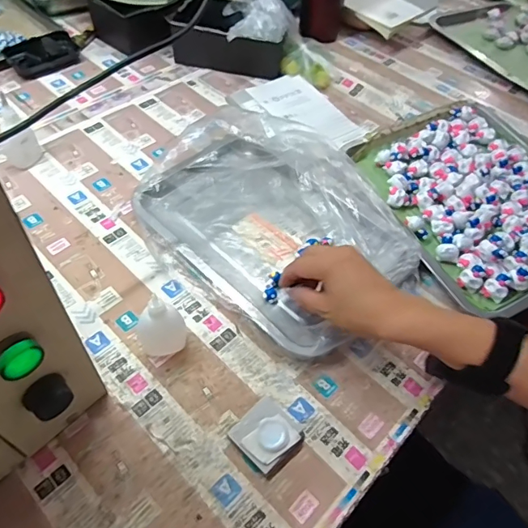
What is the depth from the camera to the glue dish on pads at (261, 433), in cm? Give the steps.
Edge pixels: (245, 413), (290, 458)
True size across the view ~ 5.7 cm
Size in pixels = sqrt((290 - 245)**2 + (458 - 413)**2) = 64 px
Focal length ~ 450 px
Distance from the camera = focal length * true size / size in pixels = 450 * 5.7 / 64 = 40.1 cm
